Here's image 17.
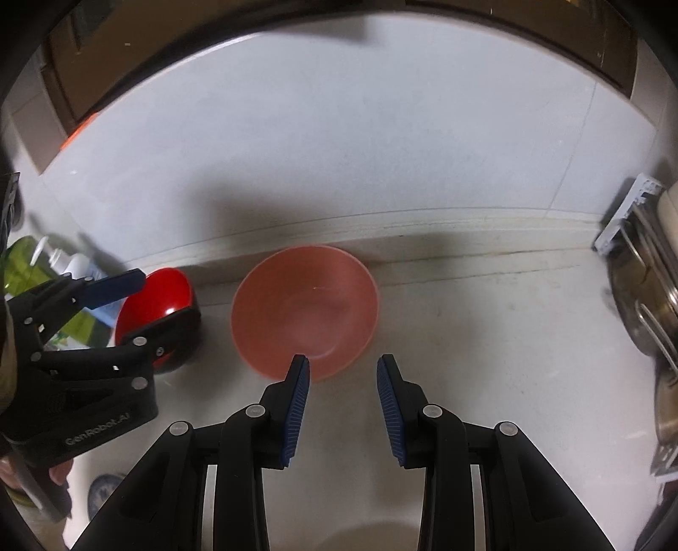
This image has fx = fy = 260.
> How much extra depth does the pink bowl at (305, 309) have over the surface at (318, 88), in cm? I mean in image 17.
11.2
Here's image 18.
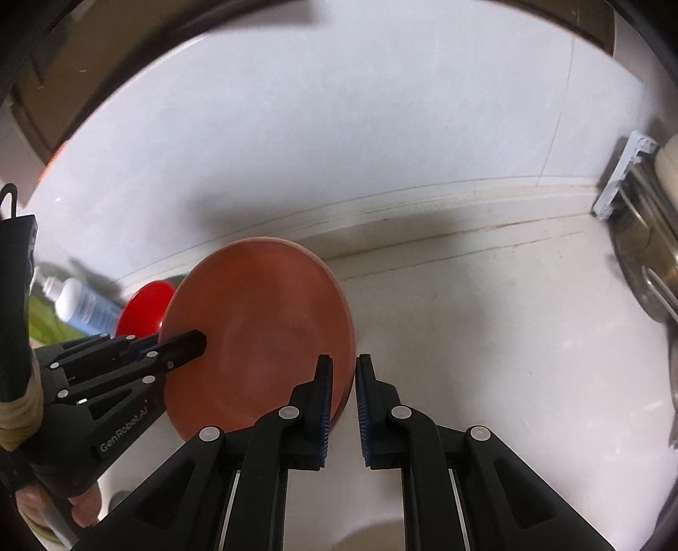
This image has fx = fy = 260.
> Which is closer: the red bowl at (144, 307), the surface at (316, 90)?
surface at (316, 90)
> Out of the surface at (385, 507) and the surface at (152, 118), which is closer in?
surface at (152, 118)
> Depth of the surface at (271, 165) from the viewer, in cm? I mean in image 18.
18.5
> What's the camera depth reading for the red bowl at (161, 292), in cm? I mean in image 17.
24.7
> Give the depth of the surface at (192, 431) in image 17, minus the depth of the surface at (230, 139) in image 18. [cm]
-9.3
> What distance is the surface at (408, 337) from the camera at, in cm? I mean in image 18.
22.6
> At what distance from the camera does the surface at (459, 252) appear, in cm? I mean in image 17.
27.6
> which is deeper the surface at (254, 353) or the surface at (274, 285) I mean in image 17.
surface at (274, 285)
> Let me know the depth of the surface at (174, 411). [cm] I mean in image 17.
21.7
